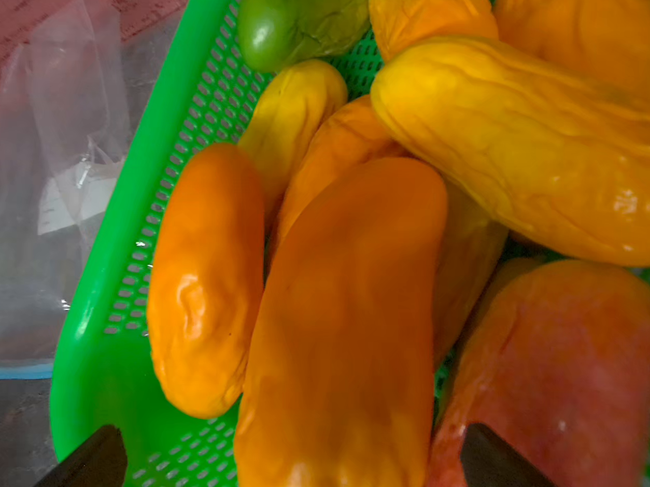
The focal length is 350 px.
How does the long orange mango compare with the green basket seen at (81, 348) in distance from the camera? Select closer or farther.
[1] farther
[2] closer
2
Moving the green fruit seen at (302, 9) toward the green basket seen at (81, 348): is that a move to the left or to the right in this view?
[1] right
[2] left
2
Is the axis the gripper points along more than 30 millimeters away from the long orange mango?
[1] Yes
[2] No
2
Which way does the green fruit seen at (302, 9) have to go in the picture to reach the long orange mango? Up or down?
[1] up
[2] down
2
